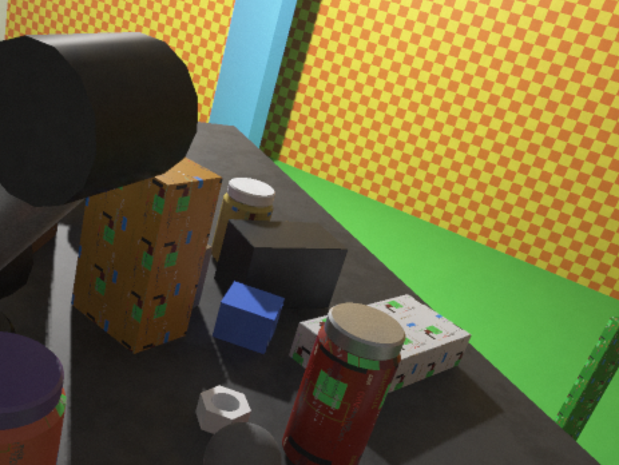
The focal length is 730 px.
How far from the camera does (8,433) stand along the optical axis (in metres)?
0.361

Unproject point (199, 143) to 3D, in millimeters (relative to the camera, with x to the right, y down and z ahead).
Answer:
(-191, -154, 1281)

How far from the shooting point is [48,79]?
1.239 ft

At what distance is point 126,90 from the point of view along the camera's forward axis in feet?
1.307

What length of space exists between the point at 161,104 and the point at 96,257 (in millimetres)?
277

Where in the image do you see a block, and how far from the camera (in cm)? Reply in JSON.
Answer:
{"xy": [248, 317], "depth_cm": 70.3}

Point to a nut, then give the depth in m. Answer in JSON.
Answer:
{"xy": [222, 402], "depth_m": 0.605}

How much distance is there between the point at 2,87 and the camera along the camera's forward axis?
15.43 inches

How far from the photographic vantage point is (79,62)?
14.84 inches

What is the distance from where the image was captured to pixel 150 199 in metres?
0.604

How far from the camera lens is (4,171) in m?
0.407

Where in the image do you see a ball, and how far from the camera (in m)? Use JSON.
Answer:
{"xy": [242, 461], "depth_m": 0.491}

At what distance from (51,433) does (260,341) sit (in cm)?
33.9

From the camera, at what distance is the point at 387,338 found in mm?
531

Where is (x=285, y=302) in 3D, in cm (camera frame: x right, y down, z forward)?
(-2.7, 7.8, 80.7)
